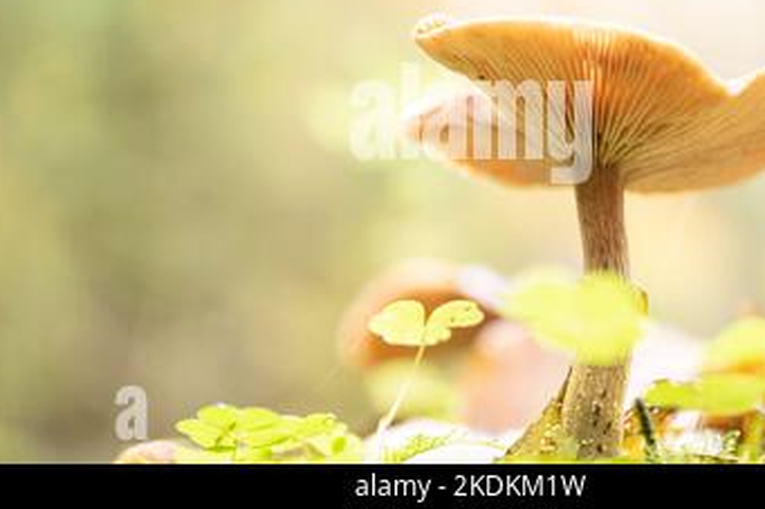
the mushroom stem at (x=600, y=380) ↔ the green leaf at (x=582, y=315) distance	3.4 cm
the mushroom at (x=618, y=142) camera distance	27.7 cm
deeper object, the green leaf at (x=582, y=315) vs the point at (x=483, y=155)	the point at (x=483, y=155)
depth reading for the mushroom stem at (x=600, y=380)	25.6 cm
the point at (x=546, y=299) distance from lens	22.0 cm
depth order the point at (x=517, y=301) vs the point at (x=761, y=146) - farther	the point at (x=761, y=146)
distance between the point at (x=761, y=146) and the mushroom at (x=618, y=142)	3.2 cm
